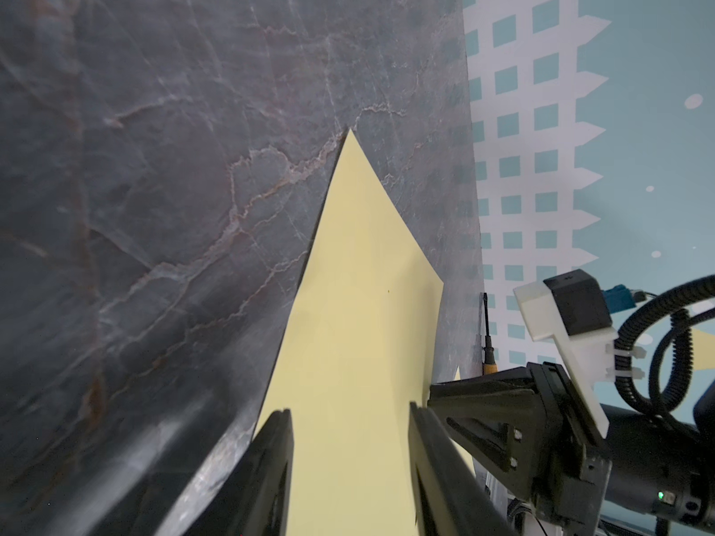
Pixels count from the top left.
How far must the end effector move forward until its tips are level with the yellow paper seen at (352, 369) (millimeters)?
54 millimeters.

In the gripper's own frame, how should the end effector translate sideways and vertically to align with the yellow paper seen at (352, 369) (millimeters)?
Right: 3 millimeters; down: 31 millimeters.

